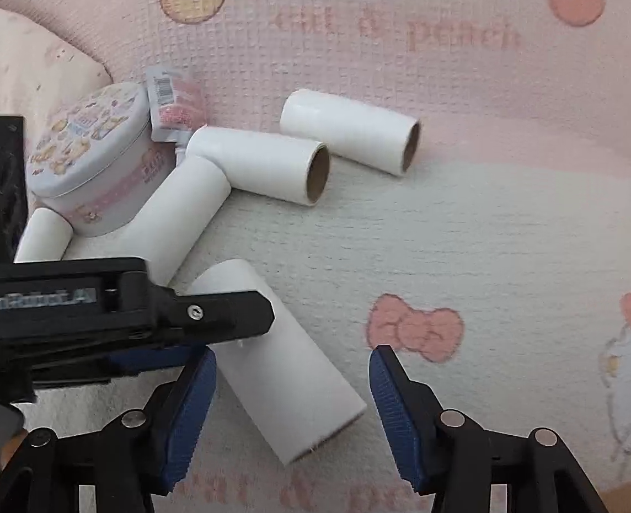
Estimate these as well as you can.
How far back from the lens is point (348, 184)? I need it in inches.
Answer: Around 9.3 in
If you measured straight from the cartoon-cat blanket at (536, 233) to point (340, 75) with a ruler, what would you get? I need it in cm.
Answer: Around 20.8 cm
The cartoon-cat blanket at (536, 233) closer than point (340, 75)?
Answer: Yes
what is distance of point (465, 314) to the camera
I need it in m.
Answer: Around 0.175 m
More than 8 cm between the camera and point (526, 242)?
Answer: Yes
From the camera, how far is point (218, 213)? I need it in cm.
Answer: Around 23.1 cm
